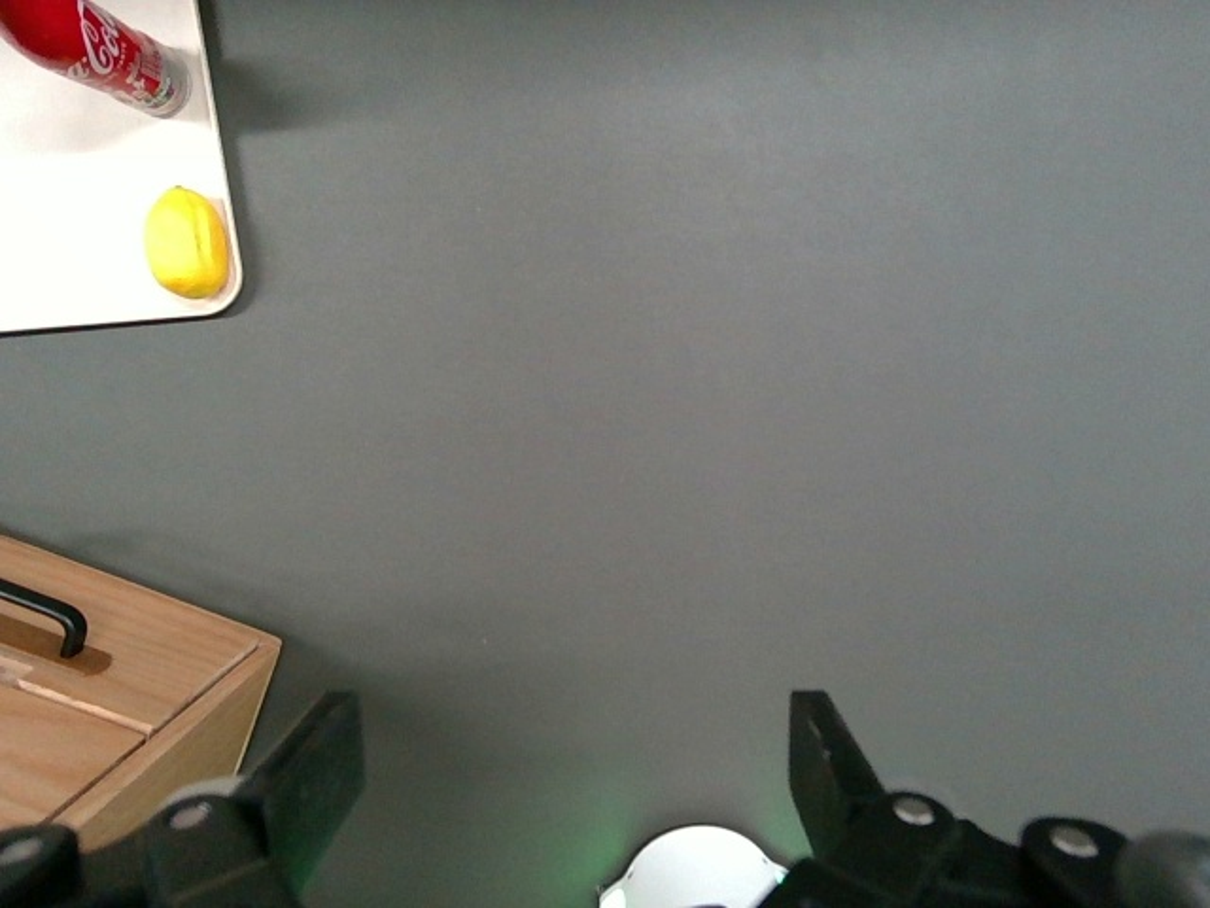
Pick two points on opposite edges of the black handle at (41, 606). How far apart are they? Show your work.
Physical size ≈ 6.5 cm
Opposite edges: (19, 585), (84, 646)
Size in the image = √((84 − 19)² + (646 − 585)²) = 89 px
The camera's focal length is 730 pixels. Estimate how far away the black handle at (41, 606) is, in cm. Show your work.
Distance = focal length × physical size / size in the image = 730 × 6.5 / 89 = 53.3 cm
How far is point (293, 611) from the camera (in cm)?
63.8
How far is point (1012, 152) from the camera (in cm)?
58.5
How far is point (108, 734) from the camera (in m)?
0.457
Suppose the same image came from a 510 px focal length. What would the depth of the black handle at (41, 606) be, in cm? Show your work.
Distance = focal length × physical size / size in the image = 510 × 6.5 / 89 = 37.2 cm
